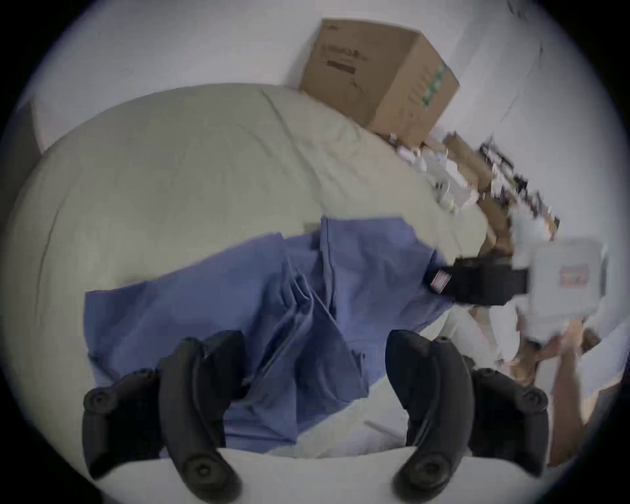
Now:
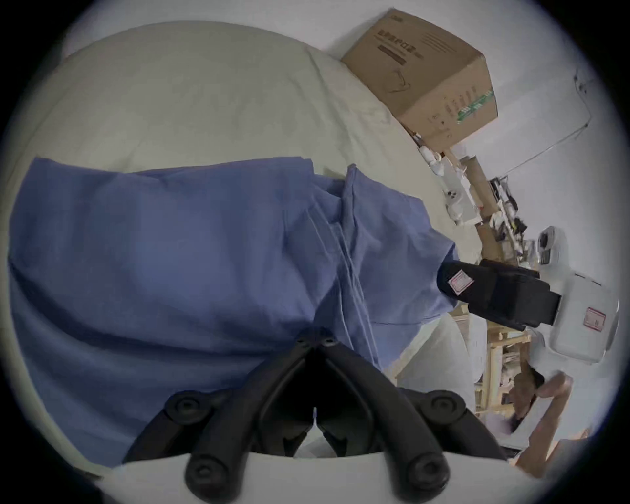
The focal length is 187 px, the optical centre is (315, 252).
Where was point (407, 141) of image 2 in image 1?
[381, 151]
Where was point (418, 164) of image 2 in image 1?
[398, 171]
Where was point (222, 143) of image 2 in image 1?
[214, 231]
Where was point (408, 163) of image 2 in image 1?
[386, 175]
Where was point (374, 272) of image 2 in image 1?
[359, 304]
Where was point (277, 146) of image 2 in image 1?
[258, 217]
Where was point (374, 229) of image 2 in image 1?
[355, 265]
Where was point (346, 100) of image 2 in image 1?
[311, 135]
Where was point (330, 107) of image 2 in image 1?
[297, 153]
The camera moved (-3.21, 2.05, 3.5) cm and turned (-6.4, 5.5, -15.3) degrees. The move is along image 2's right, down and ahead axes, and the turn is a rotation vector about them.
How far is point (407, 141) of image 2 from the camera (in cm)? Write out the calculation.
Same point in image 1: (381, 151)
Lens distortion: too large to triangulate
Depth by eye: about 45.1 cm
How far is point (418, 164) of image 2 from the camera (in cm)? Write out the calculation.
Same point in image 1: (398, 171)
Lens distortion: too large to triangulate
Depth by eye: about 41.7 cm
